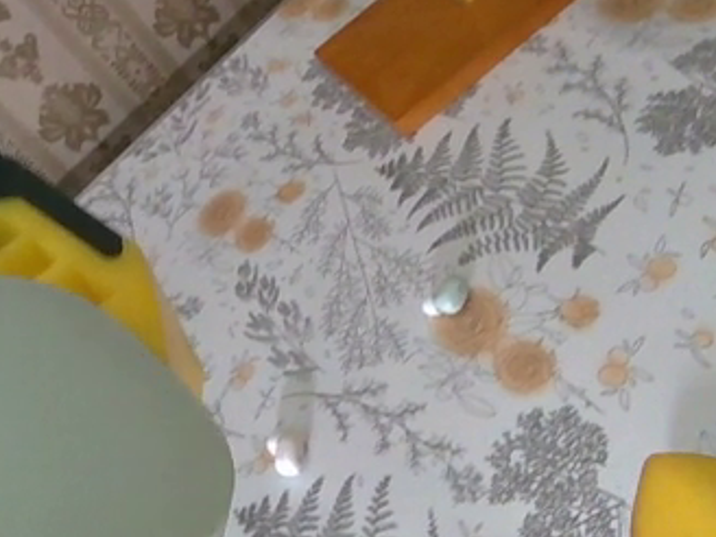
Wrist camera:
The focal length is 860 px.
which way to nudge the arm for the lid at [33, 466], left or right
Left!
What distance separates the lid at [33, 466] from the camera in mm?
100 mm or so.
